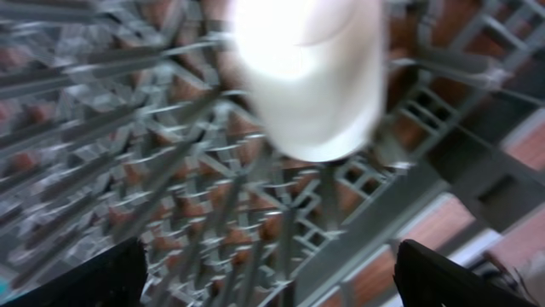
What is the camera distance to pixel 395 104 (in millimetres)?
205

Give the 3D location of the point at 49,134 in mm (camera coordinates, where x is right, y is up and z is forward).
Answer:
(-195, 16, 242)

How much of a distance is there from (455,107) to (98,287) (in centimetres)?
23.2

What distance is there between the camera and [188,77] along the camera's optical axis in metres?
0.213

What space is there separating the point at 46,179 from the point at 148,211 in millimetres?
102

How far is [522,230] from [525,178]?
5.66 inches

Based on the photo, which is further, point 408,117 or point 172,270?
point 172,270

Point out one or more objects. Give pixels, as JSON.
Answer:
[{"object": "small white cup", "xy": [311, 69]}]

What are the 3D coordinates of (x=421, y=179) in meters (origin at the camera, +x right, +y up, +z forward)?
(0.105, -0.019, 0.191)

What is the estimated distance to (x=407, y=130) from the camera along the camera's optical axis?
0.213 meters

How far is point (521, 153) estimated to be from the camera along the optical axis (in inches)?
6.19

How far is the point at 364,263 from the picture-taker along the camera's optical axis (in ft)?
0.657

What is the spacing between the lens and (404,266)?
8.9 cm

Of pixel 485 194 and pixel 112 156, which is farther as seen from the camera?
pixel 112 156

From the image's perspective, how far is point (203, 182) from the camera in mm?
254

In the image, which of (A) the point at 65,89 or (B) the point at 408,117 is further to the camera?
(A) the point at 65,89

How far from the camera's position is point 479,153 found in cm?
17.1

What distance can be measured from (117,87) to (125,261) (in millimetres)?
190
